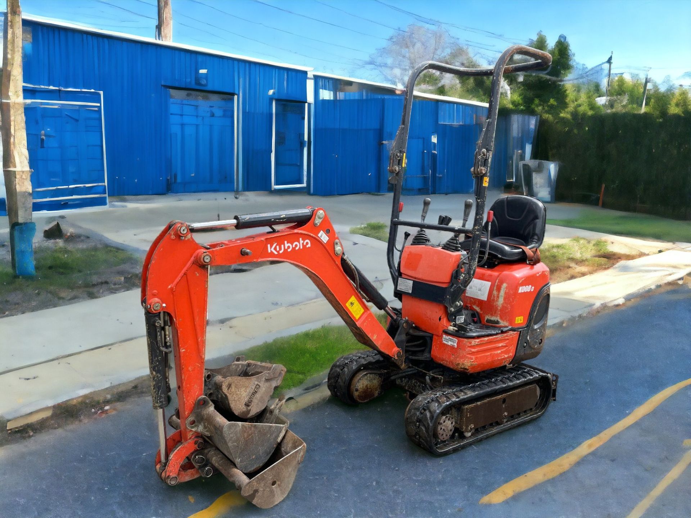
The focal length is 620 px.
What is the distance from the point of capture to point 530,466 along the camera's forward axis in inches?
178

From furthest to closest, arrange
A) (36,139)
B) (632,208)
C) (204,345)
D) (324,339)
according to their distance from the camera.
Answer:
(632,208) > (36,139) > (324,339) > (204,345)

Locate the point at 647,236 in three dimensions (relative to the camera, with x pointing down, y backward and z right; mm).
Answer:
(-520, -14492, 7095)

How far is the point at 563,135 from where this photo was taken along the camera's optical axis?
832 inches

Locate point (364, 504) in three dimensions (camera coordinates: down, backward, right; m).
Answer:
(1.58, -3.97, 0.12)

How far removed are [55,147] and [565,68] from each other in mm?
17076

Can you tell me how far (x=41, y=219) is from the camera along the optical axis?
1190cm

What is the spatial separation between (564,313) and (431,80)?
97.3 feet

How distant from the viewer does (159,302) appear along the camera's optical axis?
11.6 feet

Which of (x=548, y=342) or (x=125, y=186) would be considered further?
(x=125, y=186)

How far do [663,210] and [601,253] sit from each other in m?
7.86

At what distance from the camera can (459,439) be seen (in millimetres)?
4762

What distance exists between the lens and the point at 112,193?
14328 millimetres

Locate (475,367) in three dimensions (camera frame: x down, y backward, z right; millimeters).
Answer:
(852, -4844, 1024)

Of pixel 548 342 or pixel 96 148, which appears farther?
pixel 96 148

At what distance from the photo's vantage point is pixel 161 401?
3711 millimetres

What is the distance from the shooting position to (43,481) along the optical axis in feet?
13.4

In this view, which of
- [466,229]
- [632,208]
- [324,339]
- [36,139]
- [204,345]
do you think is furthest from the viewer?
[632,208]

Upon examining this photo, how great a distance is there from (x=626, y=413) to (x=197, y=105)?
43.4 ft

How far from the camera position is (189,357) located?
3721mm

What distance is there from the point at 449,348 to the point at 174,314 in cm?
219

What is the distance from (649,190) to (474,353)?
16615 mm

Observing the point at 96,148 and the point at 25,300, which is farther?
the point at 96,148
